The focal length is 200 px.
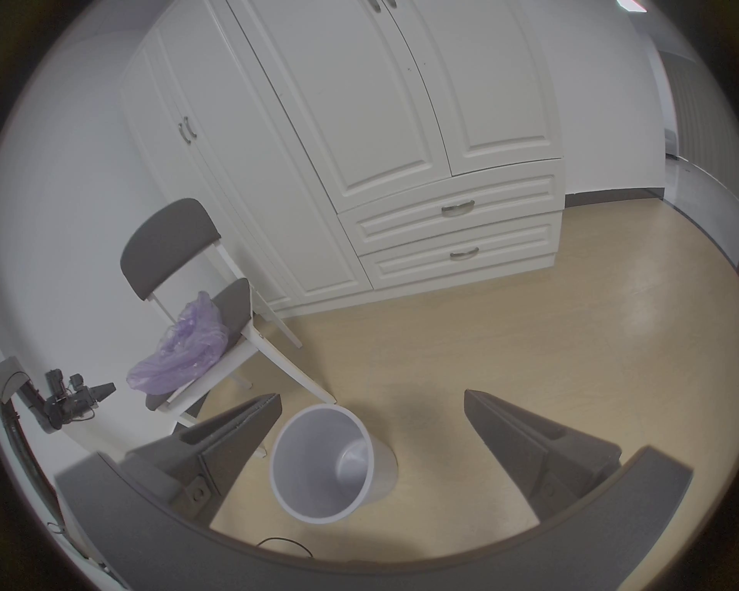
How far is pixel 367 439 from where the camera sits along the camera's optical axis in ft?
0.970

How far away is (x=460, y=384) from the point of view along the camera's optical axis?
1.705ft

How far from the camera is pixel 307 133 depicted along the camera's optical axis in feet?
1.609

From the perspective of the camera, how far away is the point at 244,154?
1.760 feet

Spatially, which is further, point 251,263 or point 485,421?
point 251,263

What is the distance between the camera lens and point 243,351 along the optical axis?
0.403 m

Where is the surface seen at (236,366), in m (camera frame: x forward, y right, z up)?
(0.401, -0.315, -0.166)

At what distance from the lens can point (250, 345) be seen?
0.409 meters

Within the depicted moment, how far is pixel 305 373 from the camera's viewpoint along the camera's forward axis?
30.69 inches

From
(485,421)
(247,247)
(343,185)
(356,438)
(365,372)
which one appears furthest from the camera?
(247,247)

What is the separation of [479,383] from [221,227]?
1167 millimetres

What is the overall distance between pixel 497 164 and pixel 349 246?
0.580m

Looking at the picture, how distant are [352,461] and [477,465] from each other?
33.0cm

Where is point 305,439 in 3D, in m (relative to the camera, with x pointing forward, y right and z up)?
(0.392, -0.150, -0.334)

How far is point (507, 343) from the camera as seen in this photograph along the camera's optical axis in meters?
0.545

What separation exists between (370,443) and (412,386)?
320 mm

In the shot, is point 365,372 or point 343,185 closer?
point 343,185

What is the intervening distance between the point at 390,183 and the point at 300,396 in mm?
819

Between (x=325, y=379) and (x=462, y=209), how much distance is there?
2.524 ft

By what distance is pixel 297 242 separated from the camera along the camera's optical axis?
0.769 m

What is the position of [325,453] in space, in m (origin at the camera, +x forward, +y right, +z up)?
(0.436, -0.117, -0.414)

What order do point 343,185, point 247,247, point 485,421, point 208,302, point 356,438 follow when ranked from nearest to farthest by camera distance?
point 485,421 → point 208,302 → point 356,438 → point 343,185 → point 247,247

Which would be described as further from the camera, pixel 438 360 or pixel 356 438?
pixel 438 360
